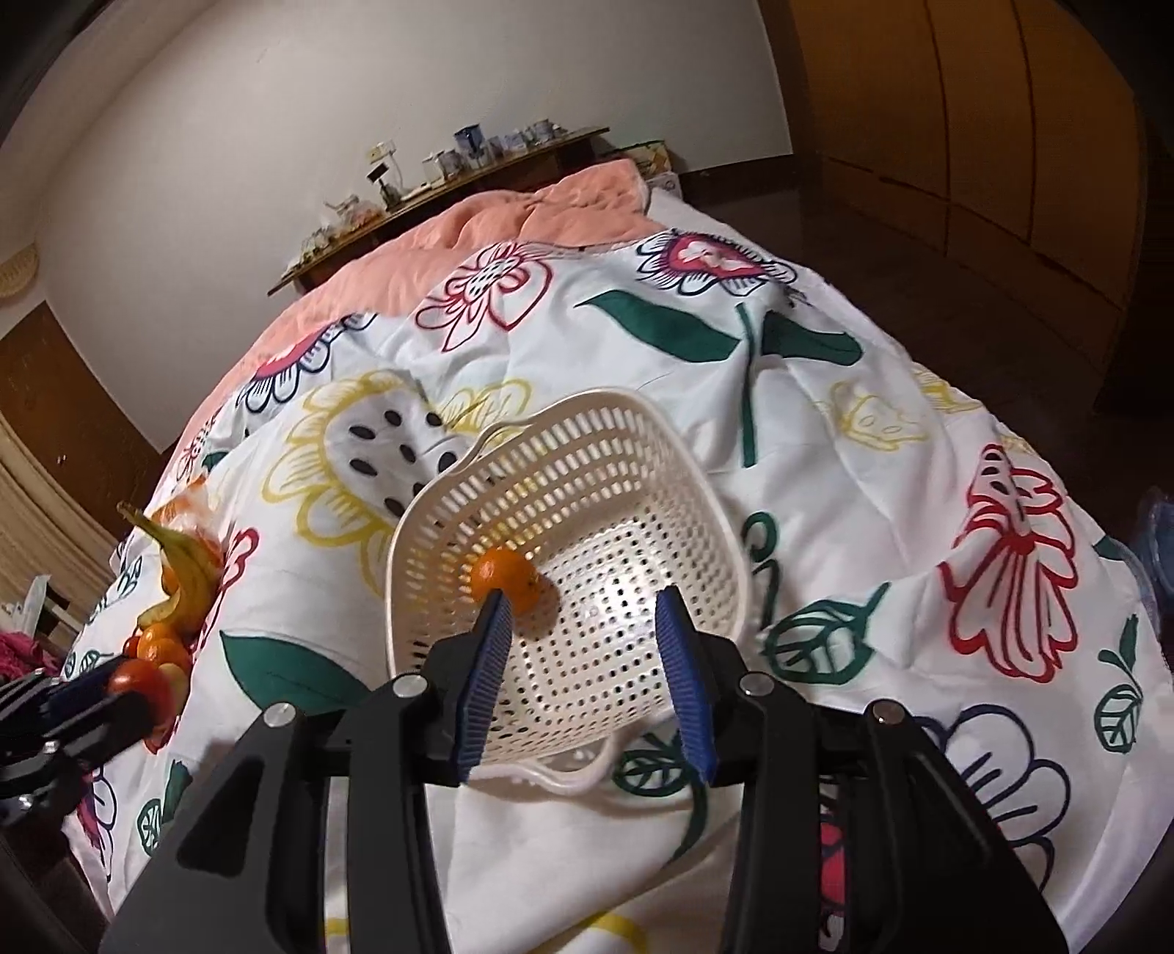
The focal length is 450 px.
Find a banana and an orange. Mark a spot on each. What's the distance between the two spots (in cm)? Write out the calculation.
Banana: at (202, 584), depth ≈ 20.6 cm
Orange: at (499, 568), depth ≈ 24.3 cm
Difference across the image ≈ 19.7 cm
Depth difference = 24.3 − 20.6 = 3.7 cm
Total distance = √(difference across the image² + depth difference²) = √(19.7² + 3.7²) = 20.0 cm
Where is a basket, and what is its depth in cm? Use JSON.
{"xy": [596, 492], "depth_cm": 26.3}
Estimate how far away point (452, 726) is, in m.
0.07
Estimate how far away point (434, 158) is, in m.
1.79
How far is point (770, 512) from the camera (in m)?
0.22
